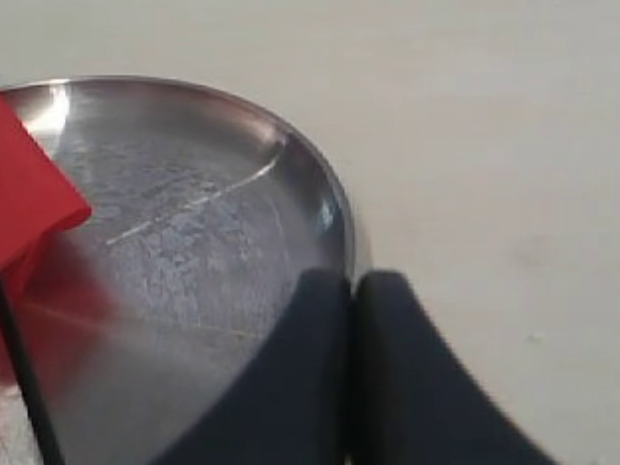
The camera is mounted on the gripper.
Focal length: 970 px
Prompt: Tell me the distance from the viewpoint to the surface at [308, 135]. [cm] Just the number.
Response: 45.6

Prompt: For my depth test, please say which of the surface at [619, 414] and the surface at [288, 92] is the farther object.
Response: surface at [288, 92]

Prompt: So is the surface at [248, 264] further from the camera than 20 cm, would you say?
Response: yes

